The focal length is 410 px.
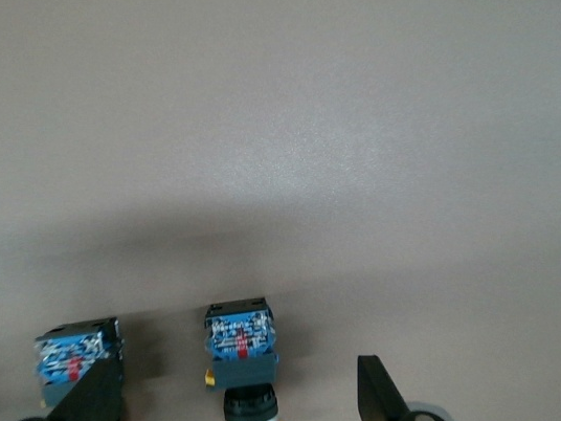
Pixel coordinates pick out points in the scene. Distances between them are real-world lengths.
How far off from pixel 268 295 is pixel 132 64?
0.510 ft

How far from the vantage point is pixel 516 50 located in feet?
0.809

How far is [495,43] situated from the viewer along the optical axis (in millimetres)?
245

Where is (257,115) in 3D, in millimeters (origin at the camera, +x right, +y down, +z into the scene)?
(-13, -55, 235)

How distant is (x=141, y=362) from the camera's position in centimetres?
23.5

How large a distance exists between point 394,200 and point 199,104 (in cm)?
12.7

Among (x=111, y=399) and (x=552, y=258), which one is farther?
(x=552, y=258)

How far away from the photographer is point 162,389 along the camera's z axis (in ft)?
0.776

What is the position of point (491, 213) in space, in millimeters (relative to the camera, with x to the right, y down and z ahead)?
(127, 2, 248)

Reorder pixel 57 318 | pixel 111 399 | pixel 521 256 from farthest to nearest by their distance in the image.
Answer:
pixel 521 256
pixel 57 318
pixel 111 399

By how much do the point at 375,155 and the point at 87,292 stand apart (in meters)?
0.187

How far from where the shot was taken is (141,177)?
231mm

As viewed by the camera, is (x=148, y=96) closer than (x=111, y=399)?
No

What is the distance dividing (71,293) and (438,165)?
0.229m

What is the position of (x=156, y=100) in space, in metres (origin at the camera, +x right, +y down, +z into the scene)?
(-0.071, -0.063, 0.231)

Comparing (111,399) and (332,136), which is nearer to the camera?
(111,399)

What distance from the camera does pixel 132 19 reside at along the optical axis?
228 mm

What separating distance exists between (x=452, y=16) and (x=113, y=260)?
0.245m

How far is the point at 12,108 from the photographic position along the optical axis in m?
0.224

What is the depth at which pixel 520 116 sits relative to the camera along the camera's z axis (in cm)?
24.8

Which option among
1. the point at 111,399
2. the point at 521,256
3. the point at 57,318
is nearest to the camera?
the point at 111,399

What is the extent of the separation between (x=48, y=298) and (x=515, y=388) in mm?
287

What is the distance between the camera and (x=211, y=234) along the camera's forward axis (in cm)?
23.6
